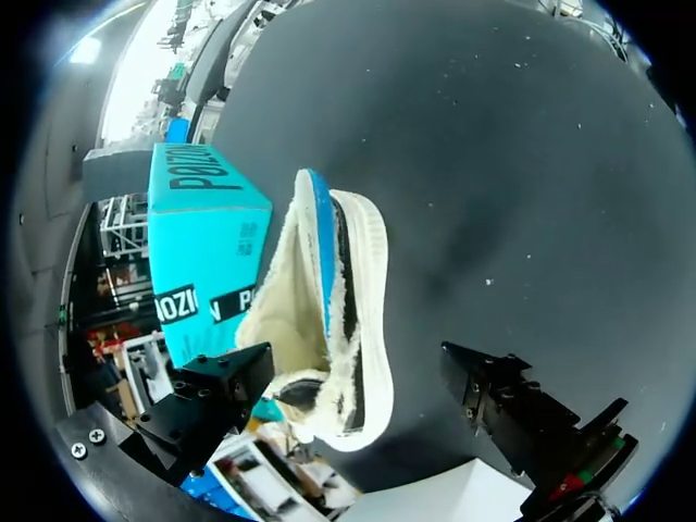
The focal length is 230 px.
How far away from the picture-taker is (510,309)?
5.06 inches

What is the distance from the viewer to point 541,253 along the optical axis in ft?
0.366

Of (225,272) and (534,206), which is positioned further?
(225,272)

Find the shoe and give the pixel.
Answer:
(327,315)

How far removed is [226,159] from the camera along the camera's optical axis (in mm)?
362

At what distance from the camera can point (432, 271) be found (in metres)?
0.162

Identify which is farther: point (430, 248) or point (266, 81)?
point (266, 81)

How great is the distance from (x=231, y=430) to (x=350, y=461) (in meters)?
0.330

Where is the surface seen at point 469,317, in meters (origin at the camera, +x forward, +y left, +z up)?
(0.148, -0.082, -0.035)

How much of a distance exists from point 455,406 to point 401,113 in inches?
9.84

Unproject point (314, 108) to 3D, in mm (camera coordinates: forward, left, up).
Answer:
(210, 45, 179)

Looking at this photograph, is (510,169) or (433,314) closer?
(510,169)

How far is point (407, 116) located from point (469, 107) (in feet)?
0.169

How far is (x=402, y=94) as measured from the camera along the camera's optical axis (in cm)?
14.9

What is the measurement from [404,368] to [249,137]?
38.8 centimetres

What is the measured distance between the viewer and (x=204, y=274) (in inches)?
9.51

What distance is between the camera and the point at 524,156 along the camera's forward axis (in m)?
0.107

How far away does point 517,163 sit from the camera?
111mm
